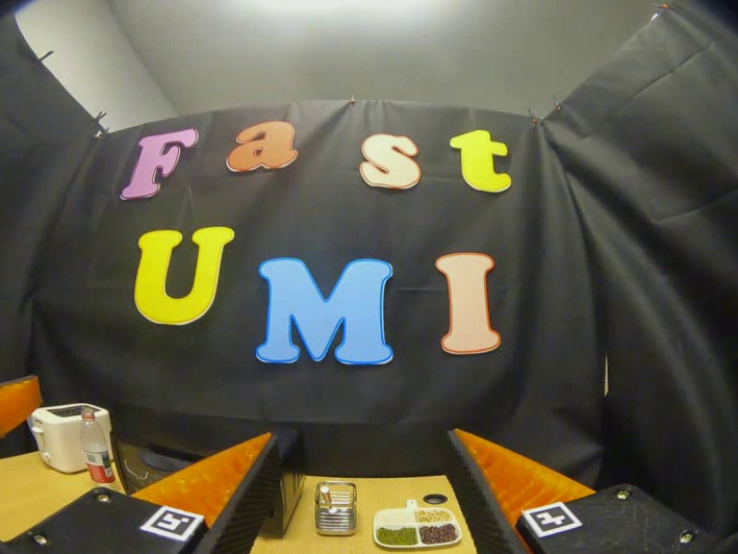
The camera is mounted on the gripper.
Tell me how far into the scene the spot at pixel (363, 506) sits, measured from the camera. The depth is 52.7 cm.
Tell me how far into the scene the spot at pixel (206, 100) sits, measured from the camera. The depth is 189.4 cm.
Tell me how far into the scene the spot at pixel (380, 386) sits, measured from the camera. The depth is 76.2 cm.
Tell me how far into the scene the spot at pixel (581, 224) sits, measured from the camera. The depth is 84.7 cm.
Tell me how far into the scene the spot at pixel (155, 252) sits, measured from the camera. The depth is 85.7 cm.
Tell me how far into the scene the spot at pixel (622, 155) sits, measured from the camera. The depth is 69.1 cm.
